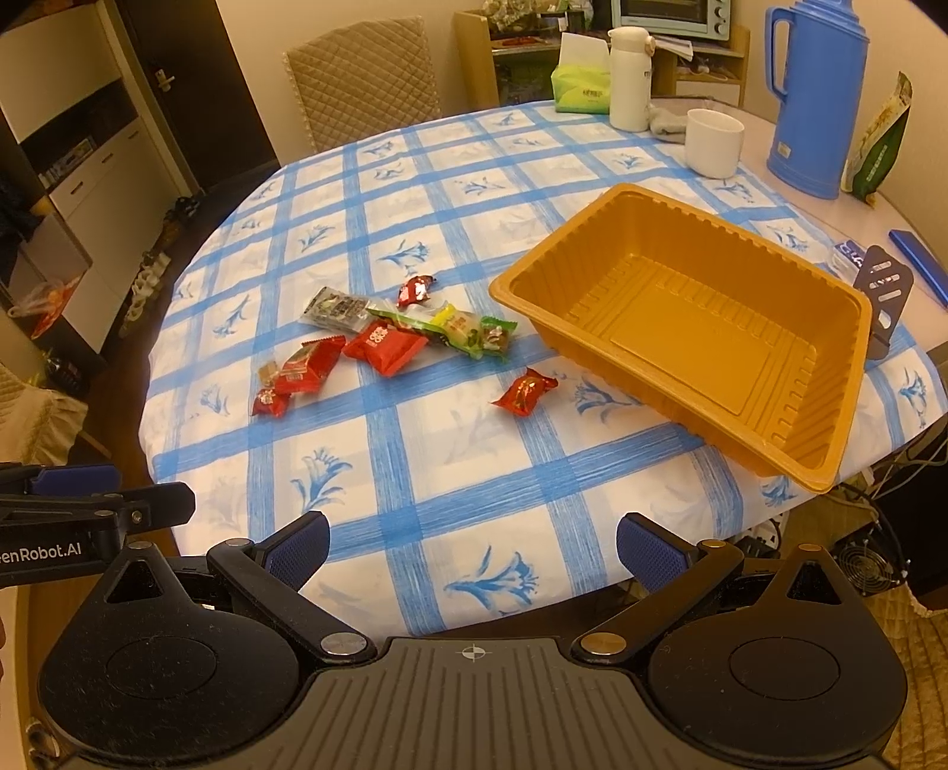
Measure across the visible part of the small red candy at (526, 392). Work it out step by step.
Physical size: about 3.7 cm
Edge pixels: (508, 410), (544, 376)
Size in the image = sqrt((544 - 508)^2 + (410 - 376)^2) = 50 px
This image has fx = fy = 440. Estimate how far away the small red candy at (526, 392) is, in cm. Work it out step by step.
Depth = focal length * physical size / size in the image = 440 * 3.7 / 50 = 32.6 cm
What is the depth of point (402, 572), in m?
0.28
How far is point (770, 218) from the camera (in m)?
0.43
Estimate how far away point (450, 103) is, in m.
1.30
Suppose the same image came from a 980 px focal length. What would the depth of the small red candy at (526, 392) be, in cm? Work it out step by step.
Depth = focal length * physical size / size in the image = 980 * 3.7 / 50 = 72.5 cm
